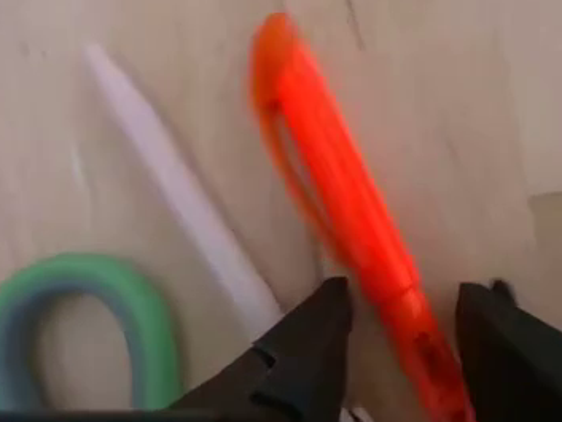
Q: Compared to the orange-red pen at (347,195), is the white stick at (172,180) more to the left or to the right in this photo?
A: Left.
Q: If the gripper has to reach the orange-red pen at (347,195), which way should it move vertically in the image, up or down?
A: Up.
